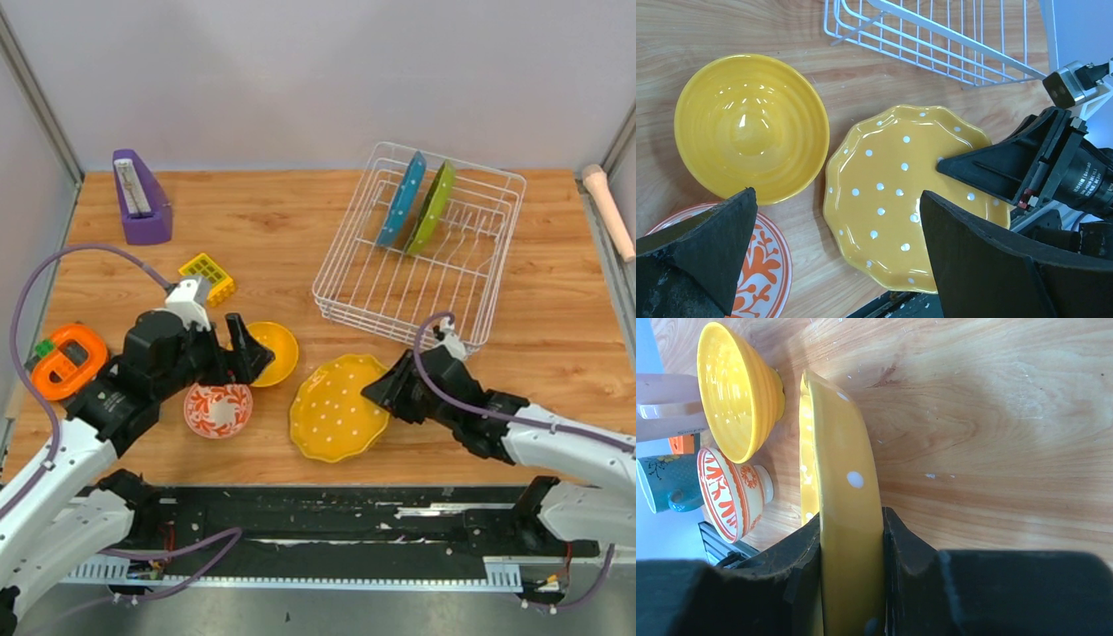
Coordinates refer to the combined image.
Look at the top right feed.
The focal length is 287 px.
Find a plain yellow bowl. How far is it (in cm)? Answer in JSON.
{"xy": [751, 126], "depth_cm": 26.0}
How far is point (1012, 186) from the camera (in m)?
0.281
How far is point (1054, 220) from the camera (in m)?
0.533
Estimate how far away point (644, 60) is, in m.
0.241
